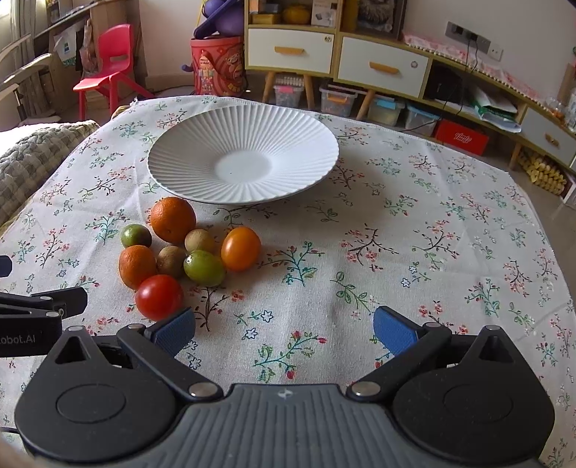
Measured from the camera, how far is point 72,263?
21.2 centimetres

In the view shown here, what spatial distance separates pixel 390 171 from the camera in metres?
0.35

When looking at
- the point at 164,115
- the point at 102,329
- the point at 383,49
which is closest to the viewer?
the point at 102,329

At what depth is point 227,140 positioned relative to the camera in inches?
13.19

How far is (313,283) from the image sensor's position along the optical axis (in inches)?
8.60

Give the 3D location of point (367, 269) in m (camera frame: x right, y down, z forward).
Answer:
(0.070, 0.031, 0.234)

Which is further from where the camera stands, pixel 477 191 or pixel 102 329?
pixel 477 191

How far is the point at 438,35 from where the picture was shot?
0.92m

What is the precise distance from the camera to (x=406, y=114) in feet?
3.74

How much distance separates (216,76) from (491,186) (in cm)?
118.0

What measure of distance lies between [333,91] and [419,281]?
1.11 m

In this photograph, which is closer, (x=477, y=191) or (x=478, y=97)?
(x=477, y=191)

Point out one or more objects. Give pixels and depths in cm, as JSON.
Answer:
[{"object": "white ribbed plate", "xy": [246, 156], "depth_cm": 32.7}, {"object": "orange tomato", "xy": [241, 248], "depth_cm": 21.2}, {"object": "red tomato", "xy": [159, 296], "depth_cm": 17.4}]

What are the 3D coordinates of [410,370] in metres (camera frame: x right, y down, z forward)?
(0.032, 0.035, 0.060)

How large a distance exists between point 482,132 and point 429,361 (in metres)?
1.43

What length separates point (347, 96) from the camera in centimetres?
110.7

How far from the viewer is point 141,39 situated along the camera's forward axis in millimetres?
1191

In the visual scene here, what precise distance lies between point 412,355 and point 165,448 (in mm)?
66
